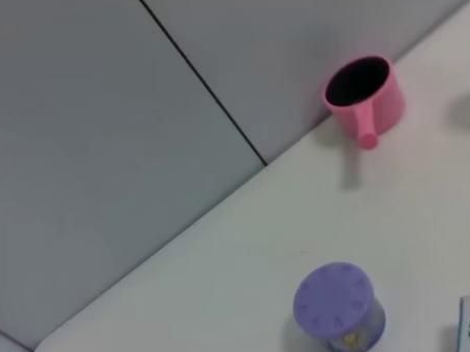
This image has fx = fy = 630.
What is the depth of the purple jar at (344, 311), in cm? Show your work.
True span ≈ 7.6 cm
Endpoints: (308, 275), (375, 343)
Span in the image = √((375 − 308)² + (343 − 275)²) = 95 px
Distance from the camera = focal length × true span / span in the image = 630 × 7.6 / 95 = 50.4 cm
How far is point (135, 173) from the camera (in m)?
0.743
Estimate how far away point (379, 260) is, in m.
0.576
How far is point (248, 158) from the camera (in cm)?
78.5
